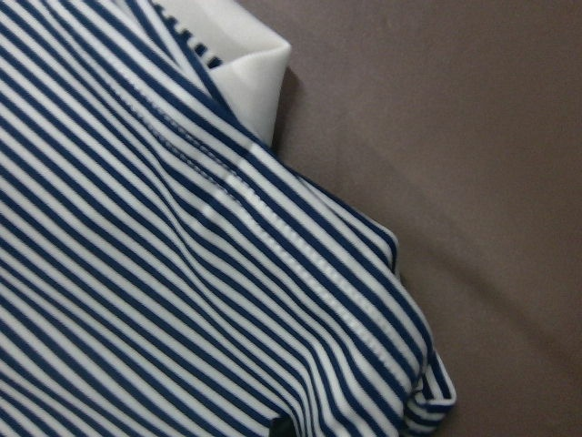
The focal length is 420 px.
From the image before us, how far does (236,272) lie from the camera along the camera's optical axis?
0.141 m

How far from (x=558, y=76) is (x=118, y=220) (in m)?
0.164

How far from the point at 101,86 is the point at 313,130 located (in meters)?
0.075

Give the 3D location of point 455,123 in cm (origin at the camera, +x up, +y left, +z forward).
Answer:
(3.3, -5.8, 14.9)

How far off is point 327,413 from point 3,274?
12.2 centimetres

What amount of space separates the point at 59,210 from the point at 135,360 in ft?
0.192

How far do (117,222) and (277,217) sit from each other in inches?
2.24

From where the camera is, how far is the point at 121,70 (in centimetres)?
14.2

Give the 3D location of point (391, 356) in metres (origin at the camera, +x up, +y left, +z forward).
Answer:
(-0.043, -0.031, 0.131)

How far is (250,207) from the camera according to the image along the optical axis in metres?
0.137

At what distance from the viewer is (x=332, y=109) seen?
15.1 cm

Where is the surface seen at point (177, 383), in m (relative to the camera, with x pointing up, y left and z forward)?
(-0.058, 0.040, 0.146)

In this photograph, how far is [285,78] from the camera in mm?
152

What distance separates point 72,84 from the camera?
148mm

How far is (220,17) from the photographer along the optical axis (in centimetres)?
14.3

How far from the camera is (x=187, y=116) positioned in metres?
0.138

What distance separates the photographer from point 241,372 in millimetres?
147

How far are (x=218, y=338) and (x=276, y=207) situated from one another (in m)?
0.051
